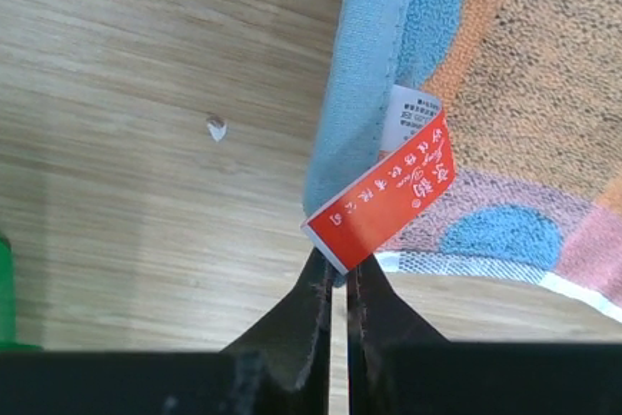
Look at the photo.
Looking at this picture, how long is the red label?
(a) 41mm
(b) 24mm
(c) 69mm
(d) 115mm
(a)
